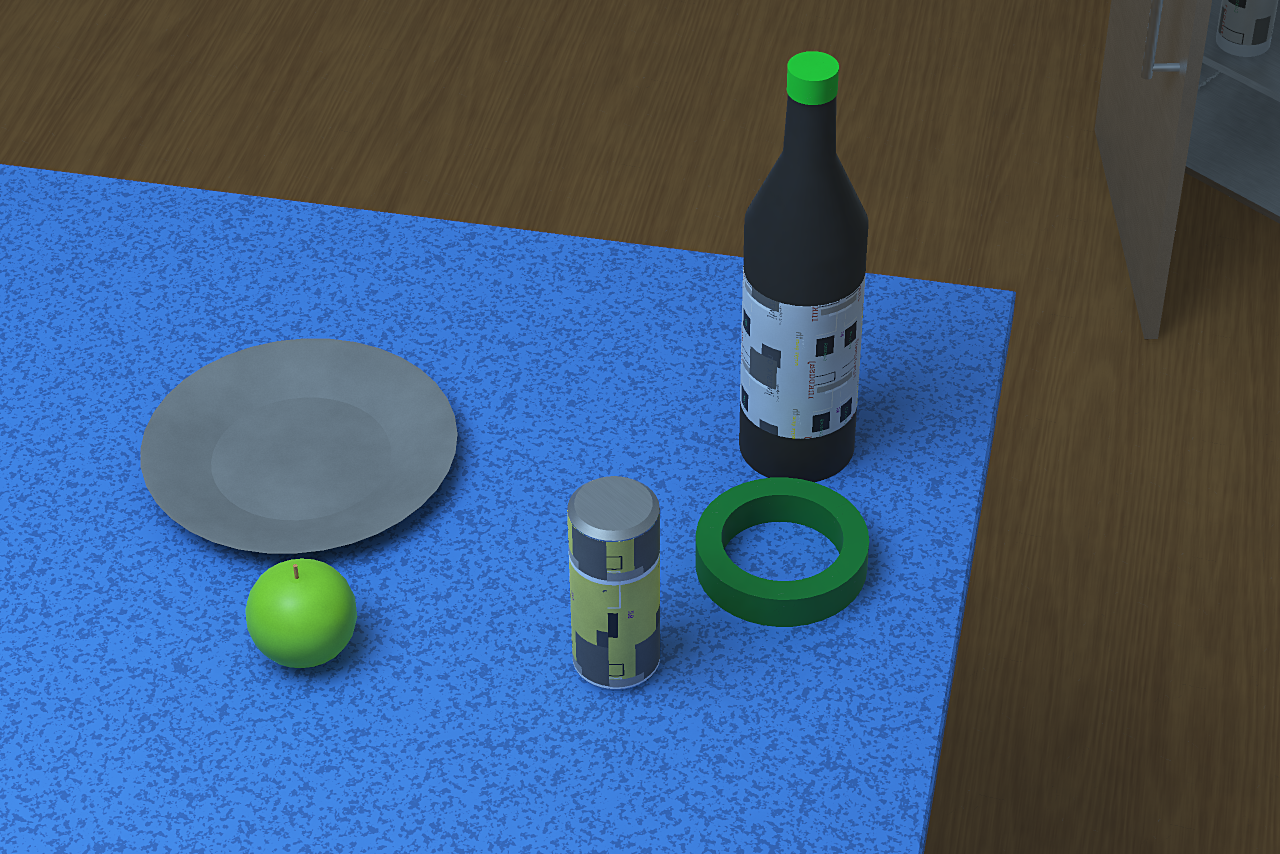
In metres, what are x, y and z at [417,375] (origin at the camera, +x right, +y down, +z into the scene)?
(-0.148, -0.034, 1.820)

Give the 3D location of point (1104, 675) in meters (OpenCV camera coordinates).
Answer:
(0.421, 0.225, 2.472)

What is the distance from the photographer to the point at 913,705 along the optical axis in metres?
1.625

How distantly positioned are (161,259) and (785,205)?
526 millimetres

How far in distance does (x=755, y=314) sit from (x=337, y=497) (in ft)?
0.974

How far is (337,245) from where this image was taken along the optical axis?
1951 mm

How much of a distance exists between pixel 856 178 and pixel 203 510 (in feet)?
4.665

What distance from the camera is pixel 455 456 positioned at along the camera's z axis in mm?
1788

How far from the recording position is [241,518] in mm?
1735

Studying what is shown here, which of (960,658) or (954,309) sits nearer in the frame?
(954,309)

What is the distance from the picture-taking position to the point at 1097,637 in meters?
2.507

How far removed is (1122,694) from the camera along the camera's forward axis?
2455 millimetres

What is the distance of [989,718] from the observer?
243.5cm

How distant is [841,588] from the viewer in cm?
166.8

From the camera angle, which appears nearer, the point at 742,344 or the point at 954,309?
the point at 742,344

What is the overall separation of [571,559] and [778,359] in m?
0.210

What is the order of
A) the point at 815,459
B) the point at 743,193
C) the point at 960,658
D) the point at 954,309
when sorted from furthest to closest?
the point at 743,193 → the point at 960,658 → the point at 954,309 → the point at 815,459

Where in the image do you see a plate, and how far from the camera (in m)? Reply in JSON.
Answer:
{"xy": [298, 446], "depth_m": 1.790}
